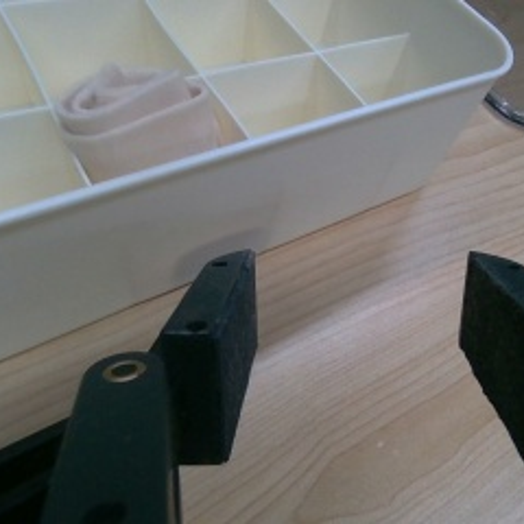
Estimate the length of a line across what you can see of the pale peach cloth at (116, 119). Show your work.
True span: about 4.7 cm
Endpoints: (63, 135), (205, 93)
Apparent span = sqrt((205 - 63)^2 + (135 - 93)^2) = 148 px
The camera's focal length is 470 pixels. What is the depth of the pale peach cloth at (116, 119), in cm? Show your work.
Depth = focal length * true span / apparent span = 470 * 4.7 / 148 = 14.9 cm
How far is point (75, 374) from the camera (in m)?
0.166
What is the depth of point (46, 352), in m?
0.168
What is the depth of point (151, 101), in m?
0.154
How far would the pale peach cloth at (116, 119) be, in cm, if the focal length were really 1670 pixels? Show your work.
Depth = focal length * true span / apparent span = 1670 * 4.7 / 148 = 53.0 cm
